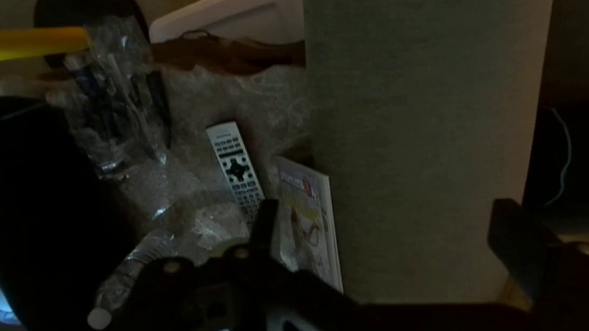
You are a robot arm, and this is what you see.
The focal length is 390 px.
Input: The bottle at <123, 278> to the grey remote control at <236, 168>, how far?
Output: approximately 0.233 m
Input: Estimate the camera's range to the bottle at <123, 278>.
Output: approximately 0.600 m
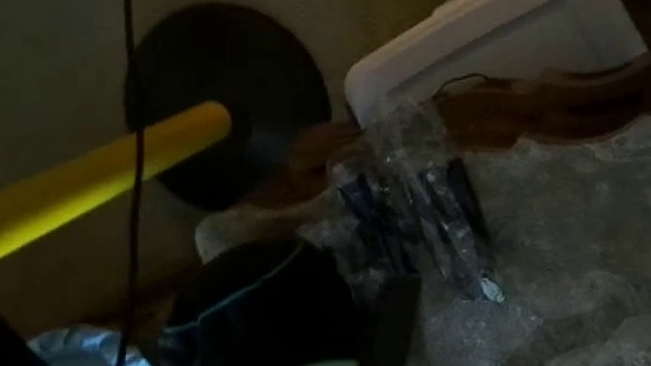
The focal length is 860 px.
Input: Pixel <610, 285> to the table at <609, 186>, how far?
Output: approximately 0.103 m
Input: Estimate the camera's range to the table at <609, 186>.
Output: approximately 0.780 m
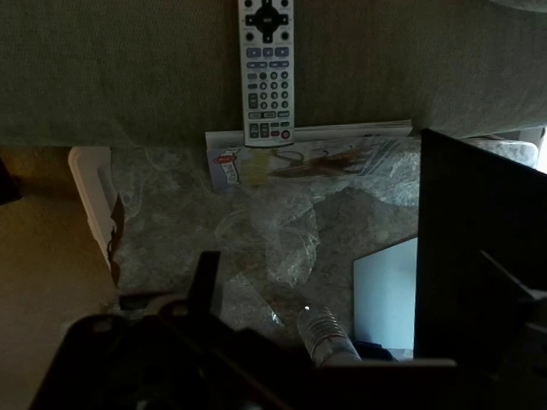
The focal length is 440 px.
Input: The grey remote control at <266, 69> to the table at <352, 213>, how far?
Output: approximately 0.322 m
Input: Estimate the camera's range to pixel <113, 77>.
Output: approximately 0.410 m
